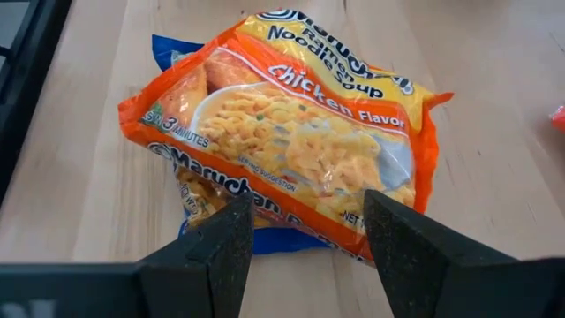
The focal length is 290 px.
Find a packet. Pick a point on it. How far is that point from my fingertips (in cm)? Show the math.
Where the fingertips would meet: at (310, 206), depth ≈ 10.9 cm
Packet: at (287, 122), depth ≈ 11.1 cm
Ahead = object depth − fingertip depth = 11.1 − 10.9 = 0.2 cm
Right of the fingertips ≈ -0.9 cm
Down from the fingertips ≈ -3.2 cm
Total distance = √(ahead² + right² + down²) = √(0.2² + (-0.9)² + (-3.2)²) = 3.3 cm
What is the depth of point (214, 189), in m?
0.131
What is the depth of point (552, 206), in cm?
17.1
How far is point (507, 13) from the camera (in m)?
0.244
